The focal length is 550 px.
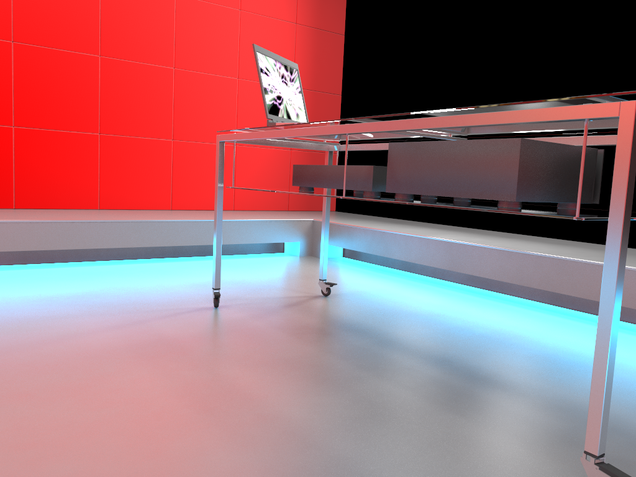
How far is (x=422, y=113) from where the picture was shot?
1256 mm

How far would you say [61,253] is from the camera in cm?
302

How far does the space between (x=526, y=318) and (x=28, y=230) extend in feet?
7.77

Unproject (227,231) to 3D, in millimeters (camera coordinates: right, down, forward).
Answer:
(-553, -44, 3373)

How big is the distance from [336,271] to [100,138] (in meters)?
1.82

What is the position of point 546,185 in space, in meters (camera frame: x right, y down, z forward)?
(0.54, -0.13, 1.30)

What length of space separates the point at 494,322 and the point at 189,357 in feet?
3.98

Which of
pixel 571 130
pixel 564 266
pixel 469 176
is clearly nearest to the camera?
pixel 469 176

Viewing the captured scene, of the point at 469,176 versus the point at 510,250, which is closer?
the point at 469,176

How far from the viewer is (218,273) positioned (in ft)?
7.14

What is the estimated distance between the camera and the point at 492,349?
5.88 feet

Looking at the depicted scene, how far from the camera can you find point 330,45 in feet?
15.1

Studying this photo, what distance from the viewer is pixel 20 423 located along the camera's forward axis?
3.68 feet

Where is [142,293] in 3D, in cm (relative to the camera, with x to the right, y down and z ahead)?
(-75, 24, 237)

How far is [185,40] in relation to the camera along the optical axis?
3.89 meters

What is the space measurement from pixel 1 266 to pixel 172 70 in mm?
1789

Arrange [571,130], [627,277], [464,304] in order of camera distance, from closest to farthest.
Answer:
[571,130]
[627,277]
[464,304]

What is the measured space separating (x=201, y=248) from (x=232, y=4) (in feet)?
6.18

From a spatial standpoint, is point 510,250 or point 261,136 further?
point 510,250

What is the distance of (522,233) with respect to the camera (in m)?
3.34

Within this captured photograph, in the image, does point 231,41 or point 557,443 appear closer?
point 557,443

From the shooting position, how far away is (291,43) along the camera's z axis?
14.4ft

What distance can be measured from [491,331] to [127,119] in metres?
2.82
